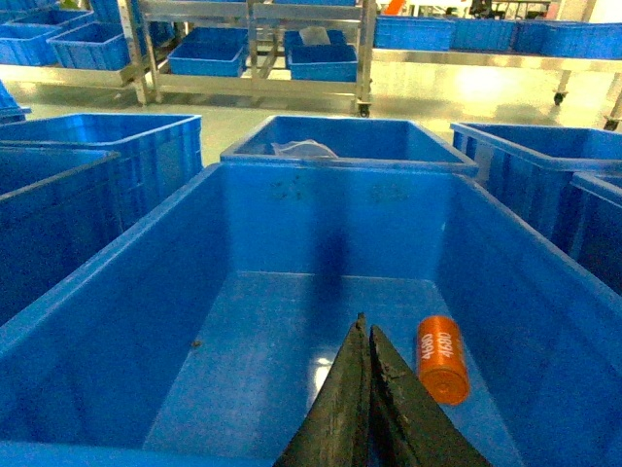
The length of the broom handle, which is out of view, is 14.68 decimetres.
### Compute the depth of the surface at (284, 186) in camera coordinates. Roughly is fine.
about 50 centimetres

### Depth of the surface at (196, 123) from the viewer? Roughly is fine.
about 91 centimetres

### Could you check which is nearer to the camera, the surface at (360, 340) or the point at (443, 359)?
the surface at (360, 340)

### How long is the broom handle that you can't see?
The broom handle is 14.68 decimetres long.

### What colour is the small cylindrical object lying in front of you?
It is orange.

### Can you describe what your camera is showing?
I see the dark tip of a gripper over an open blue bin with a small orange cylindrical object inside, with more blue bins around it and metal racks behind.

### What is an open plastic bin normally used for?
It is normally used for storing or carrying items.

